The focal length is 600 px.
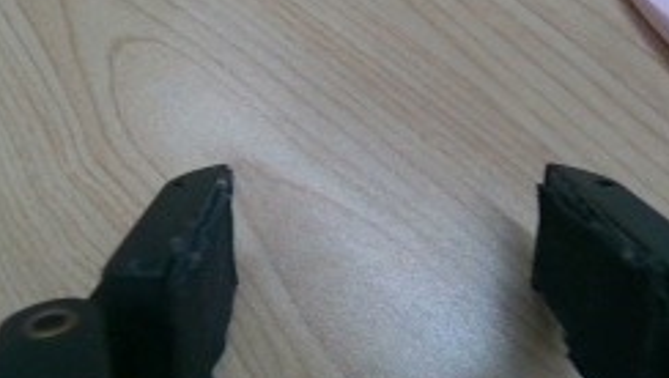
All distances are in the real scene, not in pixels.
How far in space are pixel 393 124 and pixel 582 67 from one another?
4.5 centimetres

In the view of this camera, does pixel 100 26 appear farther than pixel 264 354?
Yes

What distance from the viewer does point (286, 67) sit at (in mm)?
131

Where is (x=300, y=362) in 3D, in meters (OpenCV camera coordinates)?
(-0.006, 0.030, 0.103)

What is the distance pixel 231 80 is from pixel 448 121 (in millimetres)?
47

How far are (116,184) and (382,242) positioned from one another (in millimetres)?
54

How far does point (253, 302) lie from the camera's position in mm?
107

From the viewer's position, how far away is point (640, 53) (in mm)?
132

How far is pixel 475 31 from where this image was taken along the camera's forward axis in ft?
0.44

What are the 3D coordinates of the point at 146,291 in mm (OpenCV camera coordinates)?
(-20, 11, 64)

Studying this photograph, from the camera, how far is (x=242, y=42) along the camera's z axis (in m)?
0.13

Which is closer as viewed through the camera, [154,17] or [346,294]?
[346,294]

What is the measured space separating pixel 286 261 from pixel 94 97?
5.7 centimetres

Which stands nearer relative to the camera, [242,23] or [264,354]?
[264,354]

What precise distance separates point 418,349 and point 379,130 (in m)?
0.04

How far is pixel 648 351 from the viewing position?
2.67 inches

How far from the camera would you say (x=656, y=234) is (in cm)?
7.3

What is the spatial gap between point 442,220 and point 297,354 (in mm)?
37

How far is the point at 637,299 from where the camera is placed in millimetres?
69

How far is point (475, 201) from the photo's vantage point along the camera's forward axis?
116 mm

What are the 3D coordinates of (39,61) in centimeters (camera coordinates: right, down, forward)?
(-6.6, -2.9, 13.2)
